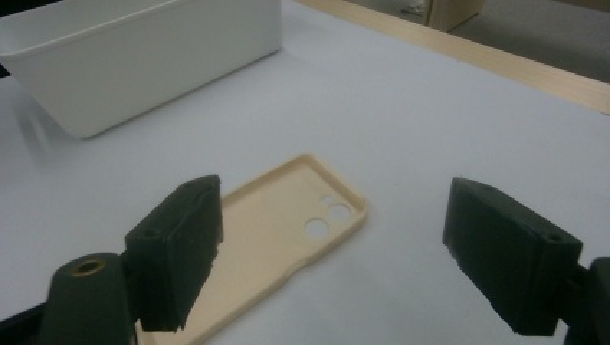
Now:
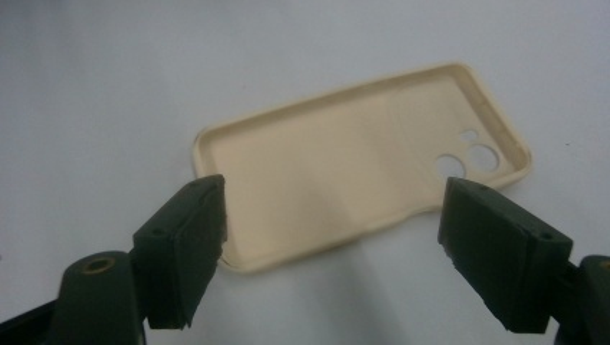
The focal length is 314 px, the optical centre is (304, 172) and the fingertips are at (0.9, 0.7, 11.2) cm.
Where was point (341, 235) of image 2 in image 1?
[246, 299]
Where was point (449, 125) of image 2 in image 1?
[310, 197]
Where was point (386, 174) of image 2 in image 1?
[269, 246]
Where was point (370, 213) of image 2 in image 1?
[263, 279]
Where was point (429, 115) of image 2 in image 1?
[295, 195]
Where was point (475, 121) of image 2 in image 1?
[329, 189]
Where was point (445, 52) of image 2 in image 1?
[299, 149]
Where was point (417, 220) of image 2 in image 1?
[301, 274]
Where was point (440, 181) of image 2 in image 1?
[312, 239]
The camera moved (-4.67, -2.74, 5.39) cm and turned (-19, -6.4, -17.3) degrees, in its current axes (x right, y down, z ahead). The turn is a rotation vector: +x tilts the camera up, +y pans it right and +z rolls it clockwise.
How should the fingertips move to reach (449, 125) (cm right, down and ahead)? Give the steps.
Match in image 1: (310, 197)
Lens distortion: small
With the camera's turn undone = (310, 197) rotated by (19, 6.4, 17.3) degrees = (354, 99)
Disparity in x = 354 − 449 = -95 px
Pixels from centre = 354 − 304 = 50 px
Depth = (focal length × move right − pixels from centre × move ahead) / disparity = (314 × (-4.67) − 50 × 5.39) / (-95) = (-1466.38 − 269.5) / (-95) = -1735.88 / (-95) = 18.3 cm
Right of the camera = (x − centre x) × depth / focal length = (449 − 304) × 18.3 / 314 = 8.5 cm
Down from the camera = (y − centre y) × depth / focal length = (125 − 172) × 18.3 / 314 = -2.7 cm
Offset = (right, down, depth) − fingertips = (8.5, -2.7, 18.3) − (0.9, 0.7, 11.2) = (7.6, -3.4, 7.1) cm
Between the fingers? no
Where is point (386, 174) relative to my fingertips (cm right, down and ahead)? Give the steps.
Match in image 1: (269, 246)
Lens distortion: small
With the camera's turn undone = (269, 246) rotated by (19, 6.4, 17.3) degrees = (300, 134)
Disparity in x = 300 − 386 = -86 px
Pixels from centre = 300 − 304 = -4 px
Depth = (focal length × move right − pixels from centre × move ahead) / disparity = (314 × (-4.67) − (-4) × 5.39) / (-86) = (-1466.38 − (-21.56)) / (-86) = -1444.82 / (-86) = 16.8 cm
Right of the camera = (x − centre x) × depth / focal length = (386 − 304) × 16.8 / 314 = 4.4 cm
Down from the camera = (y − centre y) × depth / focal length = (174 − 172) × 16.8 / 314 = 0.1 cm
Offset = (right, down, depth) − fingertips = (4.4, 0.1, 16.8) − (0.9, 0.7, 11.2) = (3.5, -0.6, 5.6) cm
Between the fingers? no
